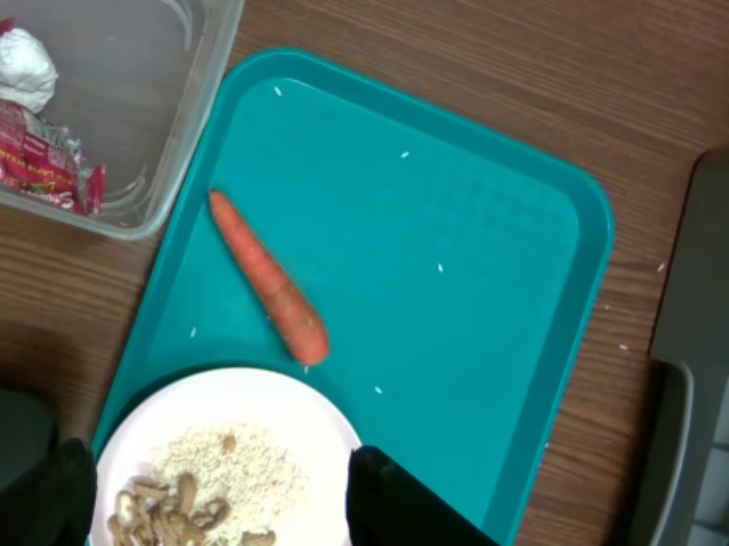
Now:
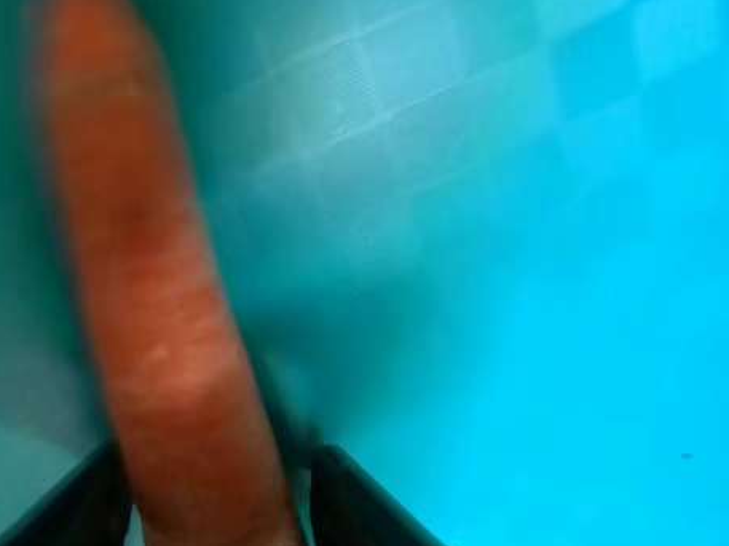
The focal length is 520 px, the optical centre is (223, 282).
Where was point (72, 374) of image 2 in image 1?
[236, 269]
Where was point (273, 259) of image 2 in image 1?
[286, 238]
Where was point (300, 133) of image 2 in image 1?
[290, 208]
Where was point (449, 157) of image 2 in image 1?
[324, 213]
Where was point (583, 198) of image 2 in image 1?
[358, 223]
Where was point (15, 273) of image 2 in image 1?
[224, 241]
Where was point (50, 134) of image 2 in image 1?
[238, 208]
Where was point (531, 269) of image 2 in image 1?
[350, 241]
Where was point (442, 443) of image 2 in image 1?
[337, 294]
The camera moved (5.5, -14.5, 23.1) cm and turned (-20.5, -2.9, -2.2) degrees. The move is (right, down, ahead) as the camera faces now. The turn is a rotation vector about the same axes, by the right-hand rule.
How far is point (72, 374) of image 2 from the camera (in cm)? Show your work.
In image 1: (236, 269)
Lens distortion: small
Corrected for the turn = (236, 269) rotated by (20.5, 2.9, 2.2) degrees = (269, 73)
Shift in y = 73 − 374 = -301 px
Pixels from centre = 73 − 282 = -209 px
Depth = (focal length × move down − pixels from centre × move ahead) / shift = (520 × (-14.5) − (-209) × 23.1) / (-301) = (-7540 − (-4827.9)) / (-301) = -2712.1 / (-301) = 9.0 cm
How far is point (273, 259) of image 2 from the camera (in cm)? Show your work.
In image 1: (286, 238)
Lens distortion: small
Corrected for the turn = (286, 238) rotated by (20.5, 2.9, 2.2) degrees = (327, 38)
Shift in y = 38 − 259 = -221 px
Pixels from centre = 38 − 282 = -244 px
Depth = (focal length × move down − pixels from centre × move ahead) / shift = (520 × (-14.5) − (-244) × 23.1) / (-221) = (-7540 − (-5636.4)) / (-221) = -1903.6 / (-221) = 8.6 cm
